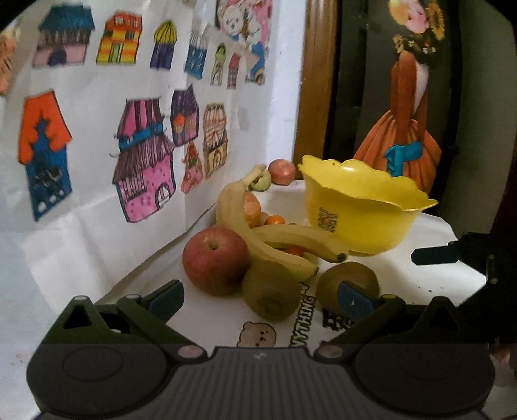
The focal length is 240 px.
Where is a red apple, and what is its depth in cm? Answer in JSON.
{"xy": [216, 257], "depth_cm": 21.7}
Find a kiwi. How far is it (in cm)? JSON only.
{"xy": [271, 293], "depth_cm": 19.6}
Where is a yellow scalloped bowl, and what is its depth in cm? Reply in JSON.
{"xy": [370, 209], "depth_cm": 25.6}
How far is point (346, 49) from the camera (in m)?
0.619
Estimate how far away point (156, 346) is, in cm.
5.9
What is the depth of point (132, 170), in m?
0.186
